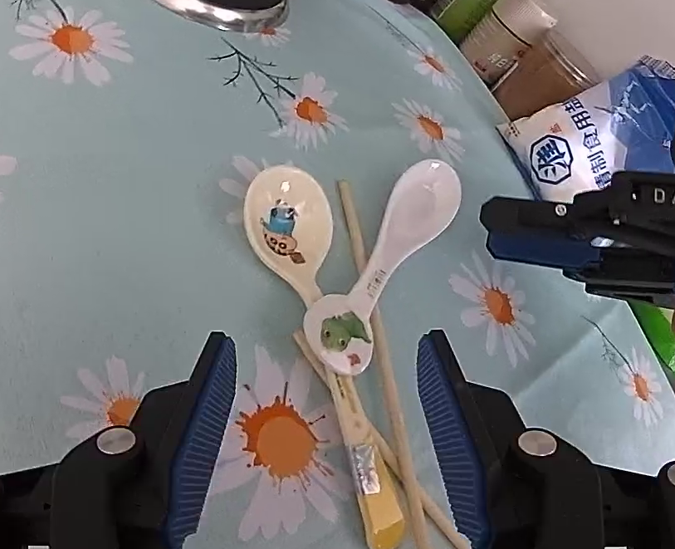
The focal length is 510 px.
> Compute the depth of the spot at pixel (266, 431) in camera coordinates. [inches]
6.7 in
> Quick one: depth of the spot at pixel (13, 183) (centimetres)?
15.8 cm
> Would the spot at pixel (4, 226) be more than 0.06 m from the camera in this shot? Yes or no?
yes
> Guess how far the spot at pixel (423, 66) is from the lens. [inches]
15.0 in
